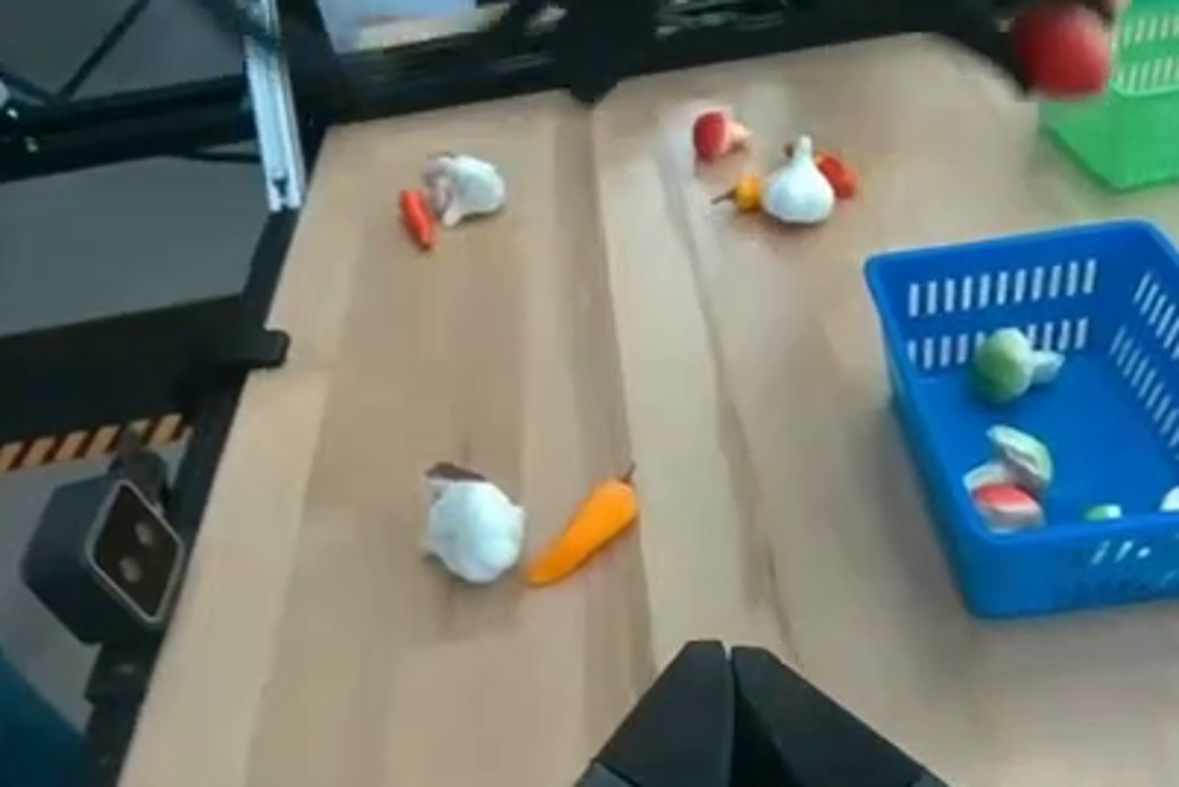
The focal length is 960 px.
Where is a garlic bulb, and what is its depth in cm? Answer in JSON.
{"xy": [469, 191], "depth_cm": 53.3}
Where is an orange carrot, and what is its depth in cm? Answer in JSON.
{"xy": [612, 507], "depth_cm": 36.1}
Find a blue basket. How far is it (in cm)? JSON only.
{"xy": [1171, 411], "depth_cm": 35.0}
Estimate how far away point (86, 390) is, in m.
1.865
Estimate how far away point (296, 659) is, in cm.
34.3
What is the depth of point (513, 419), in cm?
42.0
